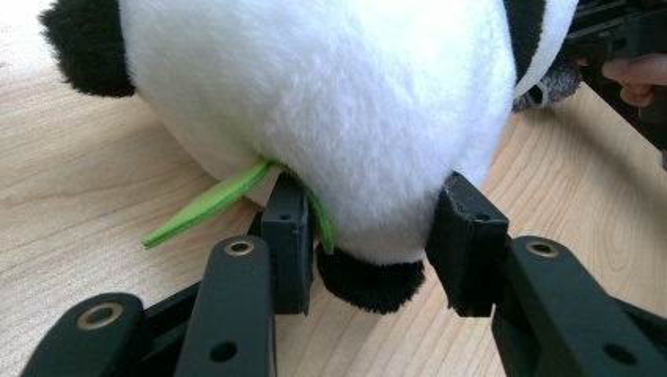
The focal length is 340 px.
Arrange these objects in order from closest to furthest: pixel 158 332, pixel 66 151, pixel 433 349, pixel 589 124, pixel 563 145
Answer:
pixel 158 332, pixel 66 151, pixel 433 349, pixel 563 145, pixel 589 124

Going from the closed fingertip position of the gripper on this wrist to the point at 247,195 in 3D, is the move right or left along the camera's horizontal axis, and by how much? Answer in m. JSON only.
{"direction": "left", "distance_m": 0.040}

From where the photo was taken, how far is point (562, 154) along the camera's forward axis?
0.975 ft

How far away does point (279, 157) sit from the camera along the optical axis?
87 millimetres

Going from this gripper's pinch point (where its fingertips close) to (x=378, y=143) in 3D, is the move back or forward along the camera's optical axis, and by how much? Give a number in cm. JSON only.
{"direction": "back", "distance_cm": 2.0}

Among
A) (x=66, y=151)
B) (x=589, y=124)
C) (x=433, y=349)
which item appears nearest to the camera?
(x=66, y=151)

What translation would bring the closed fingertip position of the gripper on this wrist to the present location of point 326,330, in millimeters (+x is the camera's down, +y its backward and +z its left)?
(54, -22, 13)

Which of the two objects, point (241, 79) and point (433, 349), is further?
point (433, 349)

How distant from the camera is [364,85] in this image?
8.7cm

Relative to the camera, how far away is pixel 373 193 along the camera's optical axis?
0.285ft

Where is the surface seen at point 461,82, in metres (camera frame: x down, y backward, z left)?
(-0.030, -0.095, -0.036)

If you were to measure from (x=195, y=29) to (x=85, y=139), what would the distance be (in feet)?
0.26

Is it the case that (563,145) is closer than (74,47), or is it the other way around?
(74,47)

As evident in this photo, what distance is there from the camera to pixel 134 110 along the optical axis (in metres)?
0.15

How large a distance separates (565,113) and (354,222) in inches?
14.09

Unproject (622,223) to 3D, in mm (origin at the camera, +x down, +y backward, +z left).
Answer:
(29, -281, -240)

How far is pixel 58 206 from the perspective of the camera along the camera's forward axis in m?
0.12

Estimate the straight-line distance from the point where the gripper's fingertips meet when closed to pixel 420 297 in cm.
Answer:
7.6

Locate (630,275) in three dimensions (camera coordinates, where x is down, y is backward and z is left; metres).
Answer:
(0.063, -0.246, -0.215)

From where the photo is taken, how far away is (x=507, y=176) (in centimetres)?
24.3

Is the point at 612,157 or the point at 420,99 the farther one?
the point at 612,157

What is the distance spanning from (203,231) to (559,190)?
262 millimetres

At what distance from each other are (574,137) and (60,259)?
1.300 feet

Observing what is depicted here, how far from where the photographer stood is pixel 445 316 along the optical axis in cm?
16.1

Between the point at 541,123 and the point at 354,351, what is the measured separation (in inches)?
11.20

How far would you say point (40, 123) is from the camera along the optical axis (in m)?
0.13

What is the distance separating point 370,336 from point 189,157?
10.7 cm
